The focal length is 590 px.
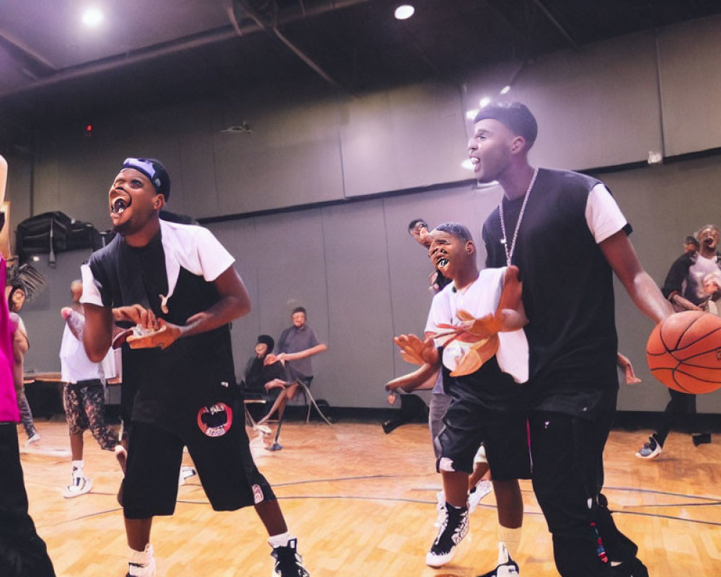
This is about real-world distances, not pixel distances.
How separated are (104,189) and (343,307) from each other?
448cm

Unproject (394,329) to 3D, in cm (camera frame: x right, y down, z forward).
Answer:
(44, 53, 764)

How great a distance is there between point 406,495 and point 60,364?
7.08 metres

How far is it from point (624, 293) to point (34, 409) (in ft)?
28.3

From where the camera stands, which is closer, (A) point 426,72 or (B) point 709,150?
(B) point 709,150

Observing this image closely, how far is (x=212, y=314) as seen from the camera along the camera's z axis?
7.54ft

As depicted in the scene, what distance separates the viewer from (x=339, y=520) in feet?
11.7

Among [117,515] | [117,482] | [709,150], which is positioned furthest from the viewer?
[709,150]

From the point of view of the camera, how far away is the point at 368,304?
777 centimetres

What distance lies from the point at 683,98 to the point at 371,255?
393 centimetres

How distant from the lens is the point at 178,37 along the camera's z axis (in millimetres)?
6992

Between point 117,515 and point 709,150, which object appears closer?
point 117,515

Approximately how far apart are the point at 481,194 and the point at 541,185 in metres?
5.22

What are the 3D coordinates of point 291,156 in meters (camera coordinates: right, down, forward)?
(-0.95, -1.83, 8.13)

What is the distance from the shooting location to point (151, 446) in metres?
2.32

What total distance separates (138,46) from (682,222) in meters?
6.59

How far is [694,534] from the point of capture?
3086 millimetres

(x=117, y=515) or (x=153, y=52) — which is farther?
(x=153, y=52)

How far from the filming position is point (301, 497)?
13.6ft

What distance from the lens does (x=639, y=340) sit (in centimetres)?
645

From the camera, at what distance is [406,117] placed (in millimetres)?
7504

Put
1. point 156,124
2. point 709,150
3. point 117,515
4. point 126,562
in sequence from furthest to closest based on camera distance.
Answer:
point 156,124 → point 709,150 → point 117,515 → point 126,562

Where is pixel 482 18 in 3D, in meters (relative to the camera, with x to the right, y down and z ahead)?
(1.36, -3.00, 6.52)
